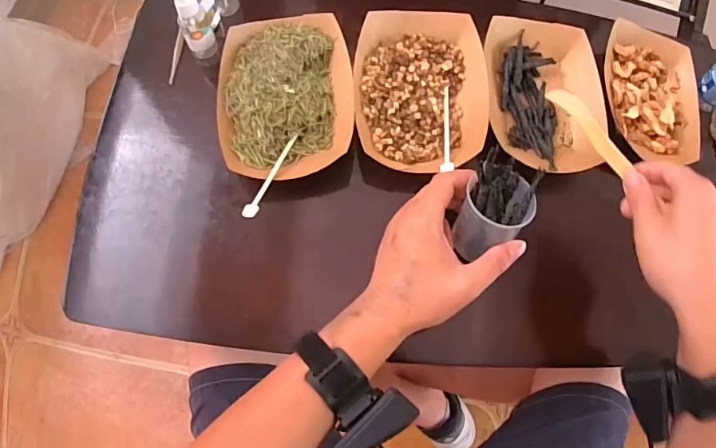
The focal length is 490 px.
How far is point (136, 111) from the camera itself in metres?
0.466

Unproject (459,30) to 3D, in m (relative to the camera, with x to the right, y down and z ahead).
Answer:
(0.100, -0.194, 0.456)

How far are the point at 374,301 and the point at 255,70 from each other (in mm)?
233

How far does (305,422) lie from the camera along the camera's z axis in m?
0.325

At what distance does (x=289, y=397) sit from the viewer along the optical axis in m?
0.326

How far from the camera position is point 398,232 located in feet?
1.193

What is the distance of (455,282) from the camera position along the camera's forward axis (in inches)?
13.71

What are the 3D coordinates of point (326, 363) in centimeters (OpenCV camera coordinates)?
(-2.3, 9.9, 33.8)

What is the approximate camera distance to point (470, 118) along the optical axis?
0.430 m

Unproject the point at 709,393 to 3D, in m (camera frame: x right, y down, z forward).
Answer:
(0.233, 0.113, 0.250)

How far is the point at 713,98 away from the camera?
429 mm

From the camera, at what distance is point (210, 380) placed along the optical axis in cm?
48.6

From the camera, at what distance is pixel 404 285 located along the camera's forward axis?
1.156ft

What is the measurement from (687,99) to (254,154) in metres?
0.456

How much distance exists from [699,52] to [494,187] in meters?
0.425

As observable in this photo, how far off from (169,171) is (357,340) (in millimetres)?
240
